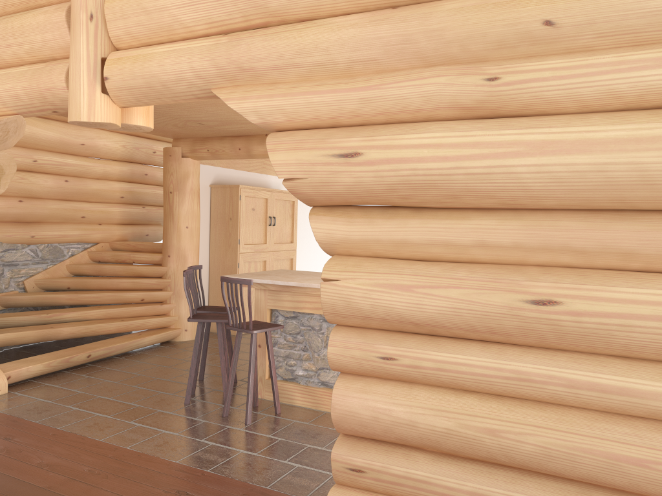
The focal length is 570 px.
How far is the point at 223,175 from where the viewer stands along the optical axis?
31.6ft

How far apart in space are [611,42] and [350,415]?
2561 mm

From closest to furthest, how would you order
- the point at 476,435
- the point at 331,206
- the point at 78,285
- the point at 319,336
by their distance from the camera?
the point at 476,435
the point at 331,206
the point at 319,336
the point at 78,285

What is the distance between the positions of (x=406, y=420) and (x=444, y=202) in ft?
4.29

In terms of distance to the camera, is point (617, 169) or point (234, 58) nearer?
point (617, 169)

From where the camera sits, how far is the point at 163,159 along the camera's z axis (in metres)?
8.64

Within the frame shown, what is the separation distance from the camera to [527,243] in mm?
3166

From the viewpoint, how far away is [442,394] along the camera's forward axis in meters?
3.37

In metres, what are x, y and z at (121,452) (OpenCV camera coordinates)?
(-1.63, 1.60, 4.48)

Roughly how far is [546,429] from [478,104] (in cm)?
182

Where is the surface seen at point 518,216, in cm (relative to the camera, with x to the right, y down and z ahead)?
(106, -18, 323)

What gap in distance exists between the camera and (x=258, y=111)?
3.92m

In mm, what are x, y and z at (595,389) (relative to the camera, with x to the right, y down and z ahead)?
(1357, 726, 2946)

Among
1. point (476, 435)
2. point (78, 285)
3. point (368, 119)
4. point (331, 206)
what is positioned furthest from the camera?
point (78, 285)

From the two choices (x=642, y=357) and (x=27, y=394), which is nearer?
(x=642, y=357)

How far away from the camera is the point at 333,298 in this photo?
11.8 ft

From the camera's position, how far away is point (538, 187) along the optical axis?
3040 mm

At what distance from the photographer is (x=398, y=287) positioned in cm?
342

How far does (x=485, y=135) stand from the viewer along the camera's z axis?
3.16 metres

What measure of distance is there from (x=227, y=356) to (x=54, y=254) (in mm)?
3900

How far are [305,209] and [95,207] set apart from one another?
14.9 feet

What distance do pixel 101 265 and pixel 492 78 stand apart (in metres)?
6.96

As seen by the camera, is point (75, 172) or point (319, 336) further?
point (75, 172)
